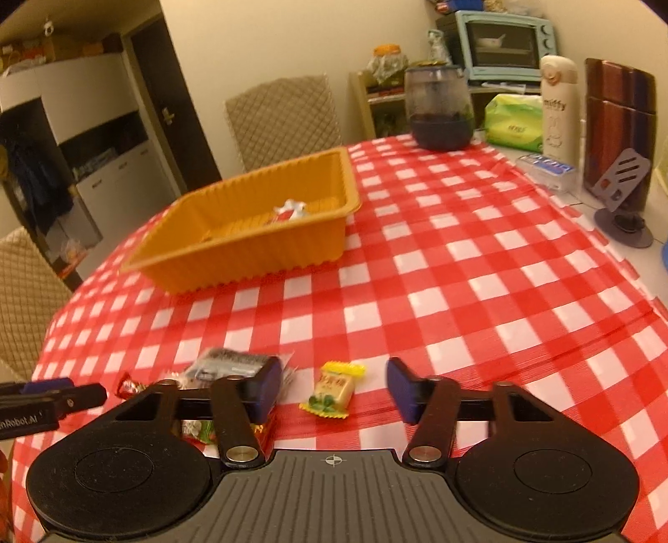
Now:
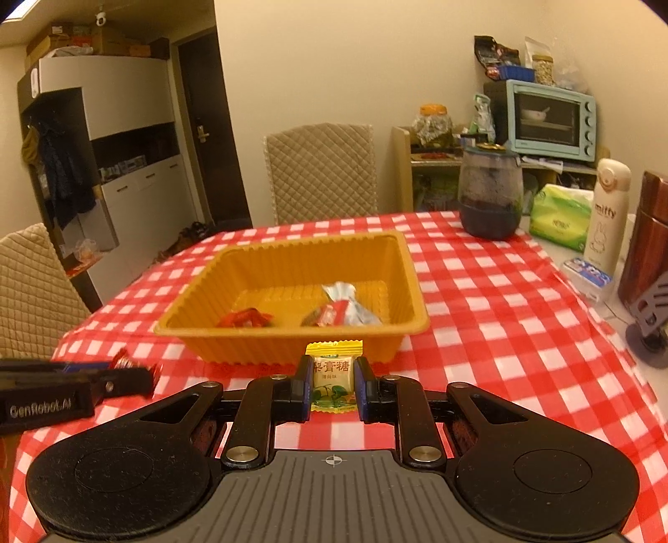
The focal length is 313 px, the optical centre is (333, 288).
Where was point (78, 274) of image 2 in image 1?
[67, 274]
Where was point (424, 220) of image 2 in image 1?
[379, 145]
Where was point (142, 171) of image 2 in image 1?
[114, 163]
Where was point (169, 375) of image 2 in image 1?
[140, 315]
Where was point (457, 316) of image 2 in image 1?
[407, 213]
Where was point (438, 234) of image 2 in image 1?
[392, 153]
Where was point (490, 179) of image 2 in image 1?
[433, 92]
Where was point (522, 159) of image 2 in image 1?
[481, 84]
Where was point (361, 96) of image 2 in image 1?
[313, 48]
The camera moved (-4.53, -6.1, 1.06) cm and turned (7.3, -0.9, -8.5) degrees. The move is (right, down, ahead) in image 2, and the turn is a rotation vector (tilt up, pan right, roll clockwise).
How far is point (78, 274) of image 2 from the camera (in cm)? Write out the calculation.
Same point in image 1: (67, 274)
Lens distortion: too large to triangulate
Depth by eye ≈ 162.4 cm
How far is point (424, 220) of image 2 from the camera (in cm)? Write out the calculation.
Same point in image 1: (379, 145)
Lens distortion: too large to triangulate
Depth by eye ≈ 60.8 cm
